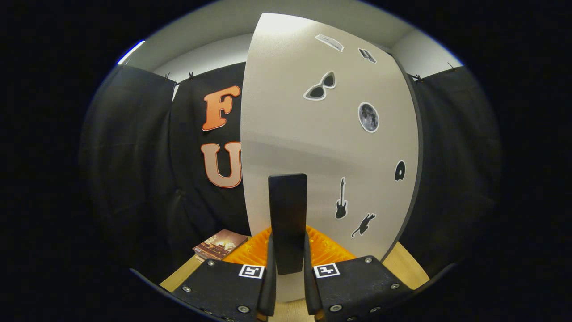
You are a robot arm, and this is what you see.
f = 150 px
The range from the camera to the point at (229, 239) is 538 mm.
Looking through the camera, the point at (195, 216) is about 773 mm away.
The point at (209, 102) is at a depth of 707 mm.
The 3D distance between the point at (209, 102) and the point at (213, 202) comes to 706 mm.
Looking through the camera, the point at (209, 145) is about 742 mm away.
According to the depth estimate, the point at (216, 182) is 767 mm from the camera.
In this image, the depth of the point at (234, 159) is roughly 726 mm.
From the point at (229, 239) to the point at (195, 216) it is 430 mm.
